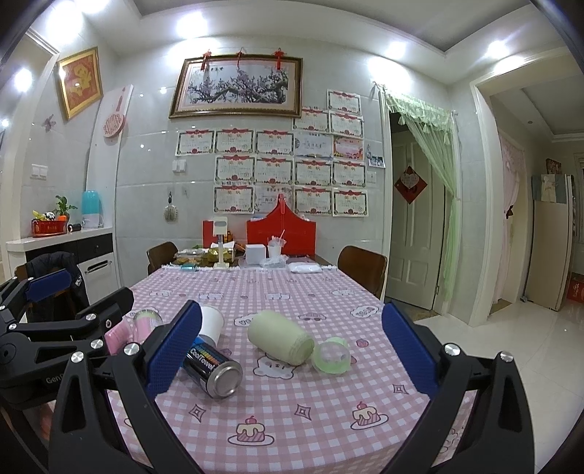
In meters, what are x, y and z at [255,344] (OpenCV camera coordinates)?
(-0.063, 0.191, 0.372)

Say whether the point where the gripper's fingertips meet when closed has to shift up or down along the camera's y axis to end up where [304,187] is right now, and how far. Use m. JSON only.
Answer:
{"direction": "up", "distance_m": 0.380}

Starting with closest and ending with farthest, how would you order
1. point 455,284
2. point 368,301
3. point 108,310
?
point 108,310
point 368,301
point 455,284

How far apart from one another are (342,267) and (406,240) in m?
1.455

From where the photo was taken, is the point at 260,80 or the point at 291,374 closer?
the point at 291,374

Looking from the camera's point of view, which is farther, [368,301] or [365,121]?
[365,121]

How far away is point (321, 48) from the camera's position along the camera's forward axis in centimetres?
140.2

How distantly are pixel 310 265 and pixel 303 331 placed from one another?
0.638 metres

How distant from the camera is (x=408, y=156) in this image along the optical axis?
7.075ft

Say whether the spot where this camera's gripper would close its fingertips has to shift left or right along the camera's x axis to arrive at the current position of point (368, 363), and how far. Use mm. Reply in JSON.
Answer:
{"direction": "right", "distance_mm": 139}

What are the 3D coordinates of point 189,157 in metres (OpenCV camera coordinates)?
(-0.702, -0.556, 1.380)

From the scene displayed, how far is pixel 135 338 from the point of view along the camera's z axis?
28.0cm

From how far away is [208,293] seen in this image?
673mm

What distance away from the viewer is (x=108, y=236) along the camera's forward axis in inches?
49.69

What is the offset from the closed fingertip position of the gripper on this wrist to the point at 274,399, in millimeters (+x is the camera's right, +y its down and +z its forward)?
(-24, 194, 133)

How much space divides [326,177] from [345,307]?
1.130 meters

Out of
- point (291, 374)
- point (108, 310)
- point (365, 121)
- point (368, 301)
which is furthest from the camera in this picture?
point (365, 121)

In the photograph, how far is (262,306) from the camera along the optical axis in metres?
0.599

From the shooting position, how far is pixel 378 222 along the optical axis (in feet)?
5.355

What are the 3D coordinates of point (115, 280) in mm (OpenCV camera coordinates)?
(-1338, 324, 1319)

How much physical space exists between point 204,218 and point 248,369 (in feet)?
4.177

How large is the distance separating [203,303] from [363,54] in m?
2.235

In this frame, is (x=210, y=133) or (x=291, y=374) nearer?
(x=291, y=374)

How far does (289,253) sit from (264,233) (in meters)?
0.188

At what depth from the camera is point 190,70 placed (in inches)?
49.93

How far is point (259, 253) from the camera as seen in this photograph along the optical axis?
1.108 metres

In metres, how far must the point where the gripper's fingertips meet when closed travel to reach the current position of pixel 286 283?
0.688
